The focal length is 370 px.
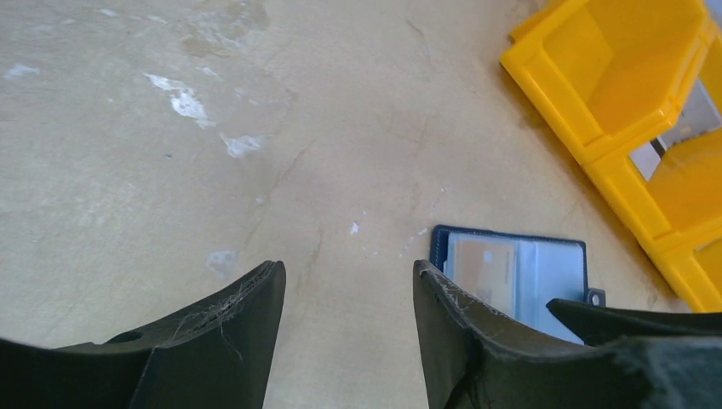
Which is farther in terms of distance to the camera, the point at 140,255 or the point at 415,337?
the point at 415,337

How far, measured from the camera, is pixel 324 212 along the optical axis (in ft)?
0.778

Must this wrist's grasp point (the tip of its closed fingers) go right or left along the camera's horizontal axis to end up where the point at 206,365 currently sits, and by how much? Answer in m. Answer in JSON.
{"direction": "left", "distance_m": 0.025}

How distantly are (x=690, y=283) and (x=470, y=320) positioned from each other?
0.397 metres

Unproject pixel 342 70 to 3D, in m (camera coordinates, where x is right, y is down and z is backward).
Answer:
(-0.017, -0.095, -0.252)

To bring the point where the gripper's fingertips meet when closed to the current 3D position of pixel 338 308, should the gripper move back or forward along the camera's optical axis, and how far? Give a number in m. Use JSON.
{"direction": "forward", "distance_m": 0.087}

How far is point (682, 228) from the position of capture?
327 millimetres

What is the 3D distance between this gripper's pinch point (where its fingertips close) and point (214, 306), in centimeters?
6.3

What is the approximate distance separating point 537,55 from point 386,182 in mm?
153

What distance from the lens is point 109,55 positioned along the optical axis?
194 mm

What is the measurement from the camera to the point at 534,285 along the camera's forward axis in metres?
0.298

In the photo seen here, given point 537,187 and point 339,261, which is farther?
point 537,187

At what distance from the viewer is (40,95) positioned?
7.07 inches

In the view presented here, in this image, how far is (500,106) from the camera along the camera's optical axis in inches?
12.34

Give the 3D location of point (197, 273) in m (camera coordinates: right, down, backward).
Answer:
(-0.094, 0.036, -0.202)

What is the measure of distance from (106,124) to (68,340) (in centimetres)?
10.9

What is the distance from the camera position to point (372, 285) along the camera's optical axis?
9.73 inches

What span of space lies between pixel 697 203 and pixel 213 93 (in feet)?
1.377

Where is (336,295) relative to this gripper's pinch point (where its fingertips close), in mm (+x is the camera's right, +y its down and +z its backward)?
(-12, 31, -88)

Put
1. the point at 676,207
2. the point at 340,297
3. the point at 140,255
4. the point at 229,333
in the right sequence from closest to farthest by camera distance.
the point at 229,333 < the point at 140,255 < the point at 340,297 < the point at 676,207

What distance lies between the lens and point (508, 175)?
310 millimetres

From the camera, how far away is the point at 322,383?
22.7 centimetres

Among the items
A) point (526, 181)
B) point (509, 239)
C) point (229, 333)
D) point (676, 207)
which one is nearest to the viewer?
point (229, 333)

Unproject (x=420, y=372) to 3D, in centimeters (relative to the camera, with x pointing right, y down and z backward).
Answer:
(3.8, 11.6, -25.7)

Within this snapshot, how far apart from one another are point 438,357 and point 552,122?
10.49 inches

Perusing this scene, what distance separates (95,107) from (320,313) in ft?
0.552

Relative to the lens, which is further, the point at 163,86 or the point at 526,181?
the point at 526,181
